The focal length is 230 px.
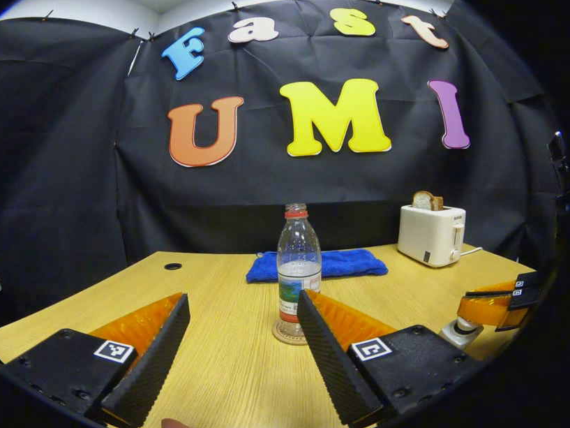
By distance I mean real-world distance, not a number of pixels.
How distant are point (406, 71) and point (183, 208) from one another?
1.031 metres

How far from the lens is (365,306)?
0.346 meters

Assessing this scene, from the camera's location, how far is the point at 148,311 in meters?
0.103

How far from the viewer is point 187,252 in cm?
70.1

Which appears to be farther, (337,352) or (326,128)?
(326,128)

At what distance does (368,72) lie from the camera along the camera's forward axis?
2.005 feet

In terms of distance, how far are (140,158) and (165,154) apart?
10.2 cm

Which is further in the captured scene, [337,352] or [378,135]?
[378,135]

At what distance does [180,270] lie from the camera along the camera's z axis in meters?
0.516

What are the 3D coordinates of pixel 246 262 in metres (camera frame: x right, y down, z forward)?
(-0.103, 0.154, 0.596)

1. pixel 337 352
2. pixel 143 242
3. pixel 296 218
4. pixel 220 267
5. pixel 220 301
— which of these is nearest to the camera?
pixel 337 352

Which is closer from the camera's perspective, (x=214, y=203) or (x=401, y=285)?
(x=401, y=285)

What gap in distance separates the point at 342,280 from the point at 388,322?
186 mm

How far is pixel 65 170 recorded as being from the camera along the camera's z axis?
439 millimetres

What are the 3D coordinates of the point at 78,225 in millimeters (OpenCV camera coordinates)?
(-658, 53, 489)

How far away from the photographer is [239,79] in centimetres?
64.7

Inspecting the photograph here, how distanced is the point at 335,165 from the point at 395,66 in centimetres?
56.5

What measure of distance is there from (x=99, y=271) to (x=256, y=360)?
0.685 meters

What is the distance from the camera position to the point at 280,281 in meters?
0.273

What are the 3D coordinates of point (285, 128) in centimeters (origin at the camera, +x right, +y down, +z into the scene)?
(0.8, -29.3, 63.7)

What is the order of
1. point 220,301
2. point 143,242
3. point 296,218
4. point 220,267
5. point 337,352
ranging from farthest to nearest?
point 143,242 > point 220,267 > point 220,301 > point 296,218 > point 337,352

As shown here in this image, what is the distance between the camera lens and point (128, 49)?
58.9 cm

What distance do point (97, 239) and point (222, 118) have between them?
642 millimetres
